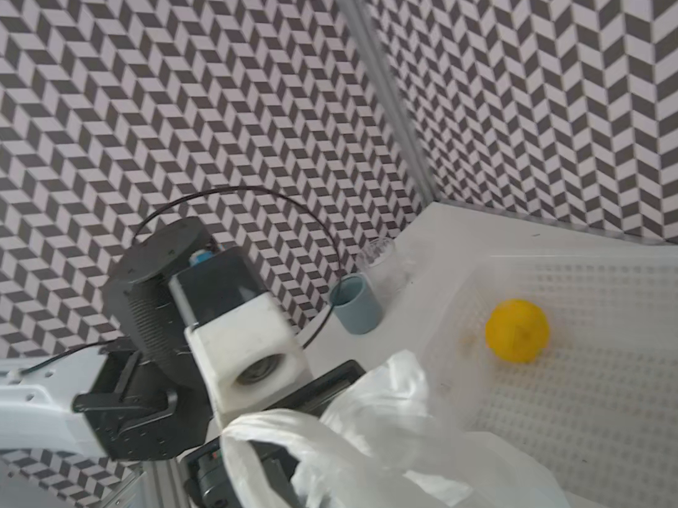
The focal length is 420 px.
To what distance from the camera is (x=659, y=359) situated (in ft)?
1.615

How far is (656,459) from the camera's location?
42.2 centimetres

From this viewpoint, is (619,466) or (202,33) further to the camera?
(202,33)

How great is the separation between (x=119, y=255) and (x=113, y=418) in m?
0.432

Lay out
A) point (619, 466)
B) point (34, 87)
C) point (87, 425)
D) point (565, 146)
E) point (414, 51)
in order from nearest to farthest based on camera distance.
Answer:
point (87, 425) < point (619, 466) < point (34, 87) < point (565, 146) < point (414, 51)

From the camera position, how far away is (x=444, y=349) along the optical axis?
52.6 cm

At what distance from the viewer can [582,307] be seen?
0.520 metres

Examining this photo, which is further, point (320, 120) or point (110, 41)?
point (320, 120)

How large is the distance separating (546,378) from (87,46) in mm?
712

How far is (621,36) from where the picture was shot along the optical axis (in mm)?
490

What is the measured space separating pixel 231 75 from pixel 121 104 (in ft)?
0.581

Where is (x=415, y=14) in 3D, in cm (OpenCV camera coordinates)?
(10.5, -32.6, 67.3)

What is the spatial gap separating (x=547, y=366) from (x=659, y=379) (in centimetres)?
10.1

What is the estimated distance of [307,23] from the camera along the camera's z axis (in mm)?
722

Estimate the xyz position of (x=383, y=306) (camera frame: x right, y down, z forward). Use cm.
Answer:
(7.5, 9.1, 75.5)

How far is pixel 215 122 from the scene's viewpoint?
2.199 feet

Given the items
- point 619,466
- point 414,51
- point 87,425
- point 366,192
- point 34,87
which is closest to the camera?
point 87,425

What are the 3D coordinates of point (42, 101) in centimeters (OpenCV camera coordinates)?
(-40.3, -19.3, 53.3)

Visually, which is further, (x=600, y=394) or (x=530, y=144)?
(x=530, y=144)

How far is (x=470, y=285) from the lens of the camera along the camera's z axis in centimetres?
56.8

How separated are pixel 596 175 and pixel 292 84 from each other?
0.464 meters

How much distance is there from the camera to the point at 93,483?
64.1 cm

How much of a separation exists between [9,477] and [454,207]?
0.790m
